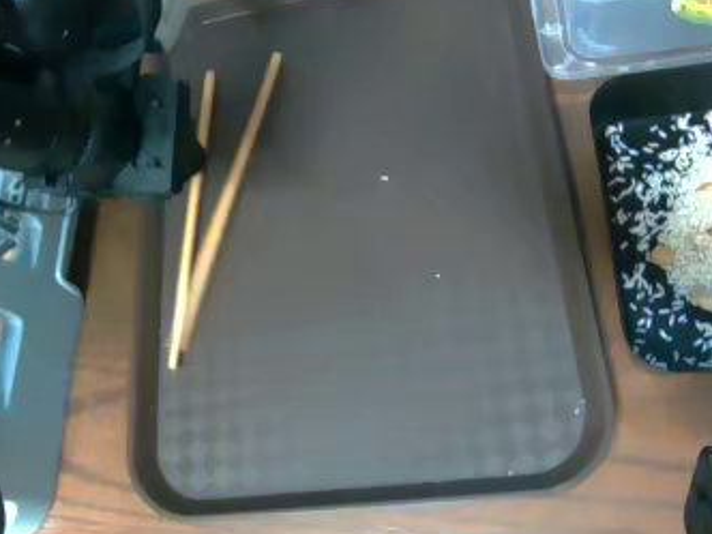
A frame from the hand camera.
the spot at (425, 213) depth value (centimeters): 47.4
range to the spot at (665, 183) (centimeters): 44.1
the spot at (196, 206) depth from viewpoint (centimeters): 51.6
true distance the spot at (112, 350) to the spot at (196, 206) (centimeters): 12.1
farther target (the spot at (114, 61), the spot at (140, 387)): spot at (140, 387)
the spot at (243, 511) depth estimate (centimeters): 43.2
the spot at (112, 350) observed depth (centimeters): 49.4
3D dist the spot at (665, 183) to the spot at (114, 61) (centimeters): 33.3
